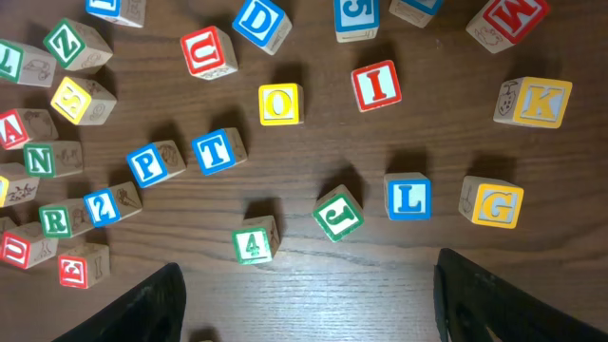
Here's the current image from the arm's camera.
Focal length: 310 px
If this photo were mirrored horizontally, would the yellow cube near [281, 110] appear to the left or right of the red-faced cube near [374, 80]? right
From the camera's spot, on which side of the red-faced cube near [374, 80] should I tell someone to look for the yellow cube near [281, 110], left or right? left
